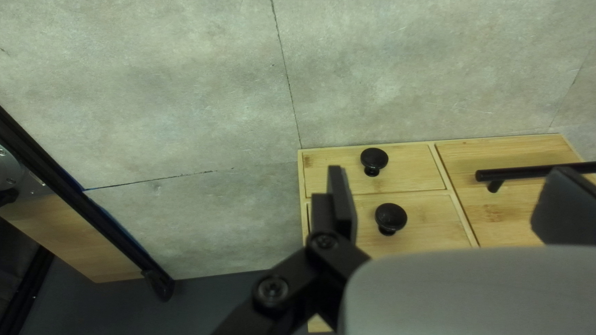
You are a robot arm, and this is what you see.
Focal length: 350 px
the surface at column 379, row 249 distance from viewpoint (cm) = 34.7
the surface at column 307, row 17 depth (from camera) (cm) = 31.2
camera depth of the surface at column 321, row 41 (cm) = 33.1
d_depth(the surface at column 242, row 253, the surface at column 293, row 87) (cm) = 26.8
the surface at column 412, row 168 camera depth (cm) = 40.9
